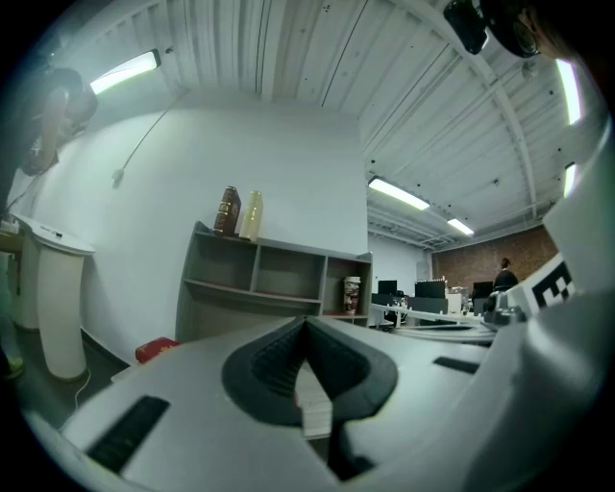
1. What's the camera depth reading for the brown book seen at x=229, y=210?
57.0cm.
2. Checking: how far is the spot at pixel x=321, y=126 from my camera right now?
109.0cm.
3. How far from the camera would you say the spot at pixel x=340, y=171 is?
99.8cm.
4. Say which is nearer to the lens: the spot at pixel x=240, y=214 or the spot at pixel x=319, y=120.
The spot at pixel x=240, y=214.
